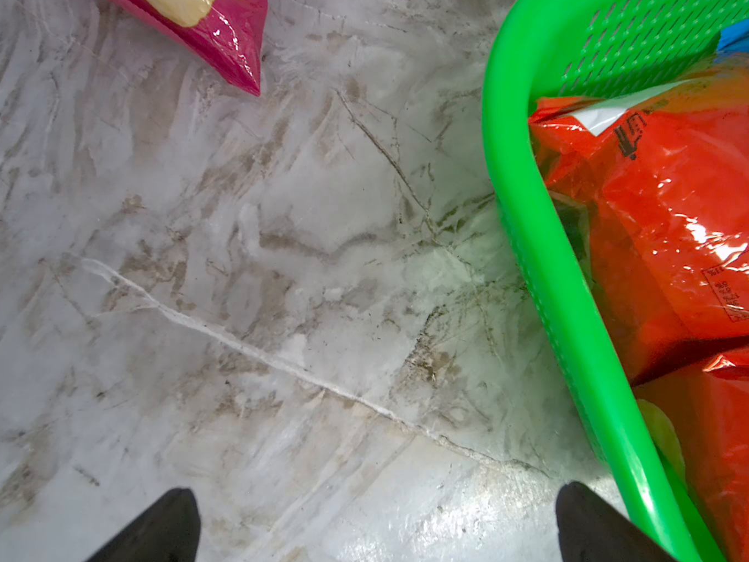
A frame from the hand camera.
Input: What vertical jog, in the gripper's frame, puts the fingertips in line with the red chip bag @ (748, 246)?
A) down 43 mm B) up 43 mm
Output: B) up 43 mm
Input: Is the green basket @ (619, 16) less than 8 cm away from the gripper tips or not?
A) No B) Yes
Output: A) No
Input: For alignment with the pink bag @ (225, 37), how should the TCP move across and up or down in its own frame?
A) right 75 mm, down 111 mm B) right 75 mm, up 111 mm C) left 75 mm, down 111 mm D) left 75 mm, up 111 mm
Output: D) left 75 mm, up 111 mm
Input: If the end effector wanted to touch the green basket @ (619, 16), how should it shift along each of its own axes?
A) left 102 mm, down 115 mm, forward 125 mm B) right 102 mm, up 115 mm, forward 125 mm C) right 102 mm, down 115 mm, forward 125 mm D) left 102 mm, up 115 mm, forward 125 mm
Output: B) right 102 mm, up 115 mm, forward 125 mm
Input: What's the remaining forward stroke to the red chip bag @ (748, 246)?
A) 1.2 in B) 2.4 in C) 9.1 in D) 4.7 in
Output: B) 2.4 in
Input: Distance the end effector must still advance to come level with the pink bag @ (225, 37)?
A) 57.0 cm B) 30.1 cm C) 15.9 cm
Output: C) 15.9 cm
